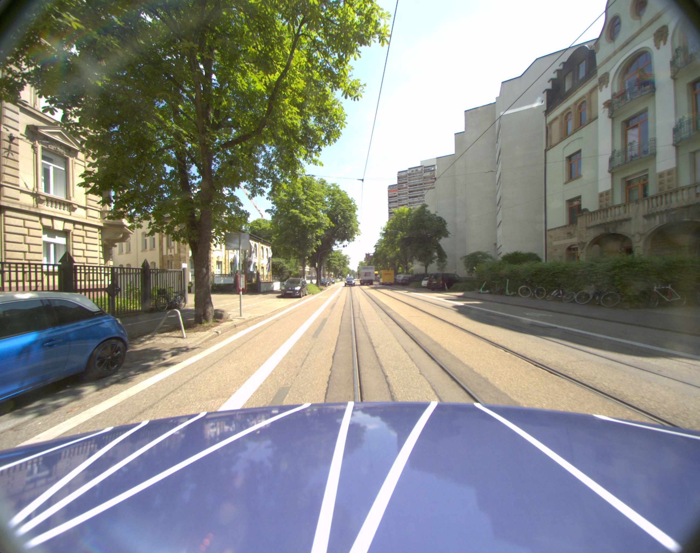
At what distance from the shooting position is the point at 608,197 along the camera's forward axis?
1582cm

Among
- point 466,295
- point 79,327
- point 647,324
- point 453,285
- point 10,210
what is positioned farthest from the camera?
point 453,285

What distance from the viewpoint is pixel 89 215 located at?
1384 cm

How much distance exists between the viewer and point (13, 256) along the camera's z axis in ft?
35.0

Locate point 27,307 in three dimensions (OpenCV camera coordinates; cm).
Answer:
(-442, 39, 335)

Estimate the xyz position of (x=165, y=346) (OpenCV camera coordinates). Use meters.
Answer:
(-4.89, 1.75, 6.46)

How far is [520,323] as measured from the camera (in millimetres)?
8580

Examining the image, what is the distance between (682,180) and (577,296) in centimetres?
820

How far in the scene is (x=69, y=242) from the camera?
12923 millimetres

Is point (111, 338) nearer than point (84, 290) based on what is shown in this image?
Yes

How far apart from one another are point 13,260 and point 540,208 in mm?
38846

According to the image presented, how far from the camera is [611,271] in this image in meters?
10.4

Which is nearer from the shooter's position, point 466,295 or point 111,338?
point 111,338

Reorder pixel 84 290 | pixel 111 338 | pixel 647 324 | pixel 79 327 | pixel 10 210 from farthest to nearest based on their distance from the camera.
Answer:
pixel 10 210, pixel 84 290, pixel 647 324, pixel 111 338, pixel 79 327

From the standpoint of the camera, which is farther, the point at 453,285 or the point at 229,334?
the point at 453,285

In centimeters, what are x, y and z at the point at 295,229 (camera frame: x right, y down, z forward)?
(-539, -475, 2372)

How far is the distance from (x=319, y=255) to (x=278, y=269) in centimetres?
2033

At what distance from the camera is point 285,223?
24.7m

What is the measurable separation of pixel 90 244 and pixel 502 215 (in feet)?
116

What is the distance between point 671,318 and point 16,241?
2590 cm

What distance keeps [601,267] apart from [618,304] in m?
1.66

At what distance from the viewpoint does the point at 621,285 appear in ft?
32.8

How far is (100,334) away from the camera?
4101 millimetres
